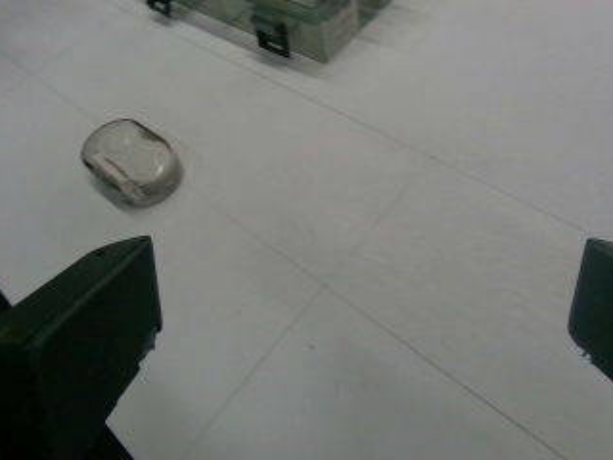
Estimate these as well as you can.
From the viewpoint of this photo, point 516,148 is 219 mm away.
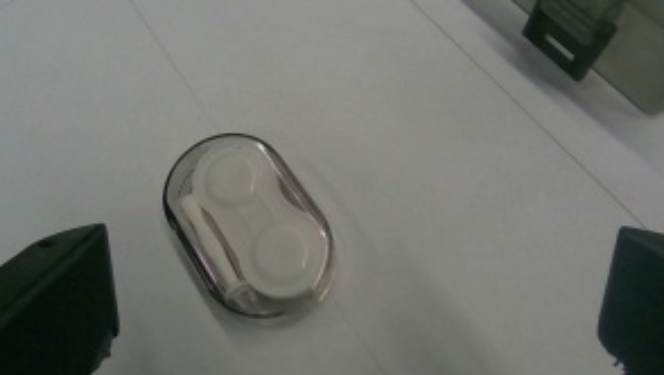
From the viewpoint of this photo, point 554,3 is 162 mm away.
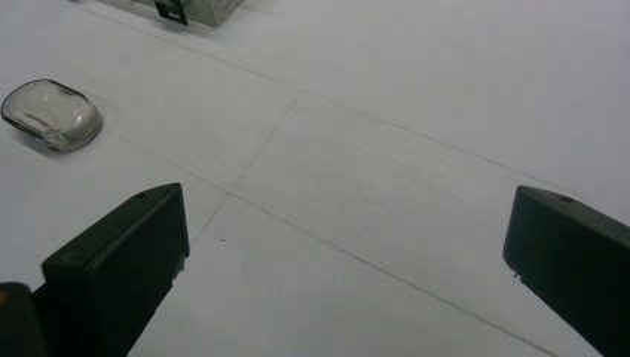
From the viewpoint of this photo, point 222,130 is 224 mm away.
